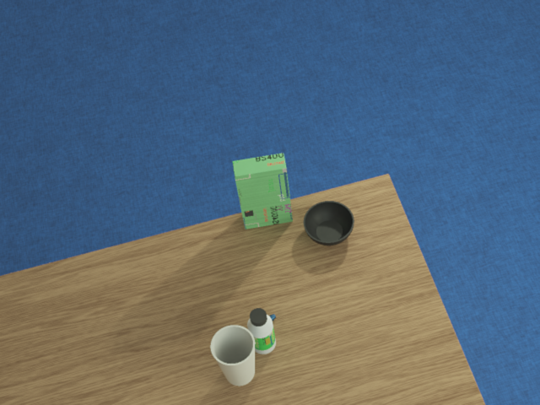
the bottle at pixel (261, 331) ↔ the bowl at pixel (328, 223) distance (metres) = 0.31
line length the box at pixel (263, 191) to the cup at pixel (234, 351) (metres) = 0.31
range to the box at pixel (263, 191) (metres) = 1.83
